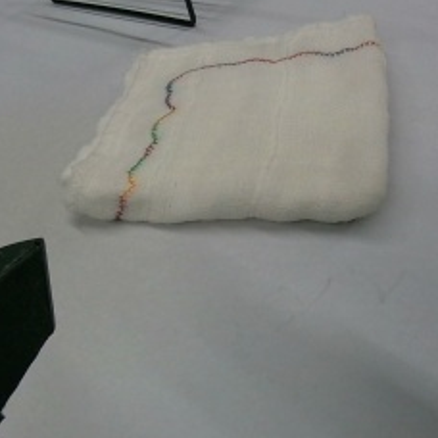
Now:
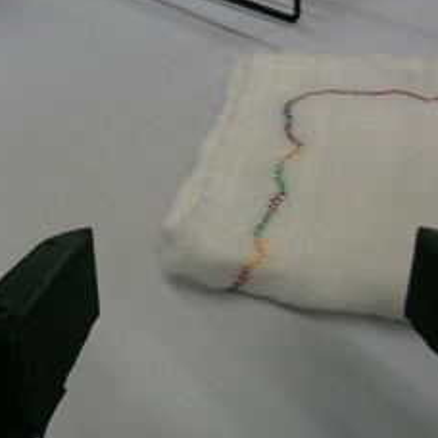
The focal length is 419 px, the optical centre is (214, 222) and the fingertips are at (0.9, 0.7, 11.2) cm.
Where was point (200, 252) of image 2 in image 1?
[86, 190]
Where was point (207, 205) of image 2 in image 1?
[95, 158]
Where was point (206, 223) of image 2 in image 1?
[91, 169]
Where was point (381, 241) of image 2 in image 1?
[220, 163]
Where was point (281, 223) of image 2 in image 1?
[150, 162]
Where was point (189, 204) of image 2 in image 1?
[83, 160]
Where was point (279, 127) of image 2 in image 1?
[161, 99]
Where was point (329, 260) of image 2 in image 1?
[181, 181]
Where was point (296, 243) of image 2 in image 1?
[158, 173]
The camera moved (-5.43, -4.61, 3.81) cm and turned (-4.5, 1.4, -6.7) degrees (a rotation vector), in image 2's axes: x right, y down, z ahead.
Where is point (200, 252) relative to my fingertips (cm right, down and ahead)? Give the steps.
Same point in image 1: (86, 190)
Lens distortion: small
With the camera's turn undone = (86, 190) rotated by (4.5, -1.4, 6.7) degrees = (80, 141)
Shift in x = 80 - 200 = -120 px
Pixels from centre = 80 - 214 = -134 px
Depth = (focal length · move right - pixels from centre · move ahead) / shift = (419 · (-5.43) - (-134) · 3.81) / (-120) = (-2275.17 - (-510.54)) / (-120) = -1764.63 / (-120) = 14.7 cm
Right of the camera = (x - centre x) · depth / focal length = (200 - 214) · 14.7 / 419 = -0.5 cm
Down from the camera = (y - centre y) · depth / focal length = (252 - 222) · 14.7 / 419 = 1.1 cm
From the fingertips = (right, down, depth) - fingertips = (-0.5, 1.1, 14.7) - (0.9, 0.7, 11.2) = (-1.4, 0.4, 3.5) cm
Would closing now pinch that exact spot? no
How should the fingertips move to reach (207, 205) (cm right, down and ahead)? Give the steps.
Same point in image 1: (95, 158)
Lens distortion: small
With the camera's turn undone = (95, 158) rotated by (4.5, -1.4, 6.7) degrees = (92, 109)
Shift in x = 92 - 207 = -115 px
Pixels from centre = 92 - 214 = -122 px
Depth = (focal length · move right - pixels from centre · move ahead) / shift = (419 · (-5.43) - (-122) · 3.81) / (-115) = (-2275.17 - (-464.82)) / (-115) = -1810.35 / (-115) = 15.7 cm
Right of the camera = (x - centre x) · depth / focal length = (207 - 214) · 15.7 / 419 = -0.3 cm
Down from the camera = (y - centre y) · depth / focal length = (205 - 222) · 15.7 / 419 = -0.6 cm
From the fingertips = (right, down, depth) - fingertips = (-0.3, -0.6, 15.7) - (0.9, 0.7, 11.2) = (-1.2, -1.3, 4.5) cm
Would closing now pinch that exact spot? no
